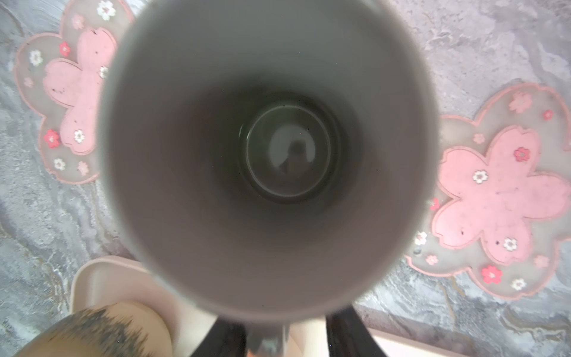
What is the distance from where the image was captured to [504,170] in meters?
0.153

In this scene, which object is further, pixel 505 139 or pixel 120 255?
pixel 120 255

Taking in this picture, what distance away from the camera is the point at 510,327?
6.58 inches

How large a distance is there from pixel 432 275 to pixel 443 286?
0.016m

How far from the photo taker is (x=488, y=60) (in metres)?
0.148

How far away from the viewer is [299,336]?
0.580ft

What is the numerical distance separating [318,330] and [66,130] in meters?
0.276

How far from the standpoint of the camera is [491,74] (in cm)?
14.9

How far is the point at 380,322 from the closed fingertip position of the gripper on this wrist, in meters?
0.135

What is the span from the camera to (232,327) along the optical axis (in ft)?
0.215

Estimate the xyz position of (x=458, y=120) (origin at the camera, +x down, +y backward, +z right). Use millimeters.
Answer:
(-38, -153, 131)

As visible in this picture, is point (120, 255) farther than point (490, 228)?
Yes

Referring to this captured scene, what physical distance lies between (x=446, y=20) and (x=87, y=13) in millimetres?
282

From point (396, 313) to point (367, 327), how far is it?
0.027 meters

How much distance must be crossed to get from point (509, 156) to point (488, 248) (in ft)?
0.227

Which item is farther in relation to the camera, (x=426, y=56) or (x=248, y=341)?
(x=426, y=56)

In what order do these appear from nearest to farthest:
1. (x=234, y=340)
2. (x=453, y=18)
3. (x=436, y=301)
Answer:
(x=234, y=340) < (x=453, y=18) < (x=436, y=301)

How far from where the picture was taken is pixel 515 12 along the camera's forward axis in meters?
0.143

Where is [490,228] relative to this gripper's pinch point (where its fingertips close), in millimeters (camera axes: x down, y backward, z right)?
(-10, -64, 162)

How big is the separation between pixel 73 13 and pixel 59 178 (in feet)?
0.434

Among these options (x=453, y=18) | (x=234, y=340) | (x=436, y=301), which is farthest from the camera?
(x=436, y=301)

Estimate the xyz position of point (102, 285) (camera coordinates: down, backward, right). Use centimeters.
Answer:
(9.7, -18.7, -17.3)

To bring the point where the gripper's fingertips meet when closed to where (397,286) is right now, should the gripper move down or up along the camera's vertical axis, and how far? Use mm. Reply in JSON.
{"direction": "down", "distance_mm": 39}

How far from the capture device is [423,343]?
0.166 metres

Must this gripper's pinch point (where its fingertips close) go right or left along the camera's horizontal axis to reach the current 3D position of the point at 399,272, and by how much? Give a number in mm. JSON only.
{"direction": "right", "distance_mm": 96}

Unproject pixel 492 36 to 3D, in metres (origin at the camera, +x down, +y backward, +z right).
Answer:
(-0.094, -0.146, 0.150)

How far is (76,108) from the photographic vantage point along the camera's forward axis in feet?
0.568
